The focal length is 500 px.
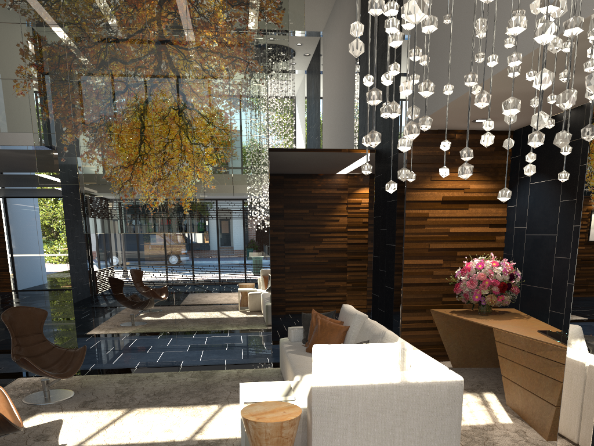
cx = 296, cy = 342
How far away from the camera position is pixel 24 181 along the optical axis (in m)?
10.8

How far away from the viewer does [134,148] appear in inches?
233

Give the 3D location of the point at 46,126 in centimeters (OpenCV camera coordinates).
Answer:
(-288, -249, 575)

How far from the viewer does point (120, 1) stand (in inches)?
220

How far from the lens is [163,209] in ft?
20.0

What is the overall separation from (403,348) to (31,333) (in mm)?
3936

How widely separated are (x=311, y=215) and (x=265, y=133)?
410 cm

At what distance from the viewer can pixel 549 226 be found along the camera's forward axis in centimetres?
530

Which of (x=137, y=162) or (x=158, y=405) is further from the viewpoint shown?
(x=137, y=162)

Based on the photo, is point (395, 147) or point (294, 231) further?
point (294, 231)

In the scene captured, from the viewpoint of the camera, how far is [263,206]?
7.11 metres

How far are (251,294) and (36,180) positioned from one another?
655 cm

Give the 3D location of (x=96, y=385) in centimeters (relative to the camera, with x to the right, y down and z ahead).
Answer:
(-222, 47, 553)

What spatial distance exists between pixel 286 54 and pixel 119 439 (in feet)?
18.1

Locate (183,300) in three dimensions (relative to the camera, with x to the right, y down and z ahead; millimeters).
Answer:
(-1645, -620, 7255)

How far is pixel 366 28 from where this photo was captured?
6.78 meters

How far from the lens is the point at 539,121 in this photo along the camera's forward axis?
1.23 m

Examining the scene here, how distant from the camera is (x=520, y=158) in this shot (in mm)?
5793

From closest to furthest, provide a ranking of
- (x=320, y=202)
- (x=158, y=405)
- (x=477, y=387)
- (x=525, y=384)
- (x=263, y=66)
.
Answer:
1. (x=525, y=384)
2. (x=158, y=405)
3. (x=477, y=387)
4. (x=263, y=66)
5. (x=320, y=202)

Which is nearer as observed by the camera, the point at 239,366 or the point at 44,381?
the point at 44,381

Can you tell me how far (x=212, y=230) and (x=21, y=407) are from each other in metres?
3.48

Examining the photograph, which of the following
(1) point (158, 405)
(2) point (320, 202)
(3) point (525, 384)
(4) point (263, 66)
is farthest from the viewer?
(2) point (320, 202)

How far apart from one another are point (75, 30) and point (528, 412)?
6.20m
